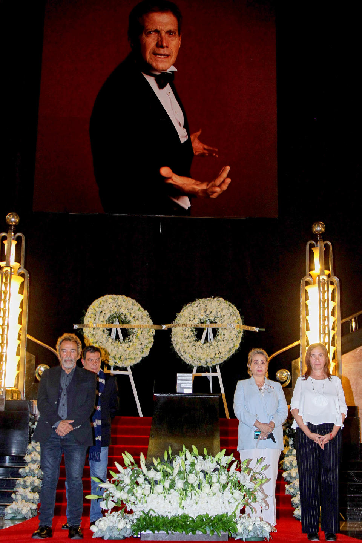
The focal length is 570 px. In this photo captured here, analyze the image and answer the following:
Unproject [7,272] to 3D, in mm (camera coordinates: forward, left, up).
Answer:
(6480, 1959, -11)

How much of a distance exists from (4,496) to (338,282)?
4105 millimetres

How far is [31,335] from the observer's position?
8.36 meters

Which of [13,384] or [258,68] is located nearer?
[13,384]

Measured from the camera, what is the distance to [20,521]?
15.5 feet

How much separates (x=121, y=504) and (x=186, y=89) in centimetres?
646

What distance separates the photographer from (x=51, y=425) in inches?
160

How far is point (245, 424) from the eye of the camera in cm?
414

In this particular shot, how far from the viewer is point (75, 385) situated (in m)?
4.20

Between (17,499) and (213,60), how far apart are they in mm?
7060

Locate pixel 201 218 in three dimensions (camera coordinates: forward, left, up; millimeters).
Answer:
(8820, -316, 813)

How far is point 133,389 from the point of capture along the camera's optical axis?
7.96 m

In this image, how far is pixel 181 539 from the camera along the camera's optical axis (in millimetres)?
3338

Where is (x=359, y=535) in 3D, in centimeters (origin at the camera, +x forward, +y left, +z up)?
(416, -129, -191)

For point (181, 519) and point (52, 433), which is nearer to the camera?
point (181, 519)

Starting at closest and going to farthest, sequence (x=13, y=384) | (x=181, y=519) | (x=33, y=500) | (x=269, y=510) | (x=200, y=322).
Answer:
(x=181, y=519)
(x=269, y=510)
(x=33, y=500)
(x=13, y=384)
(x=200, y=322)

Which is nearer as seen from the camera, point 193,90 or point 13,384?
point 13,384

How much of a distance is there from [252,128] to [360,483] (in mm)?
5728

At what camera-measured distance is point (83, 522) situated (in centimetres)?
468

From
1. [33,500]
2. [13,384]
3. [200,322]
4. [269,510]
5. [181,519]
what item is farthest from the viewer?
[200,322]

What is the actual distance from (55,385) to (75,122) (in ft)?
18.9

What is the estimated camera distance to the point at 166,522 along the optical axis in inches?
128

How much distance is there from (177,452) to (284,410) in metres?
0.83
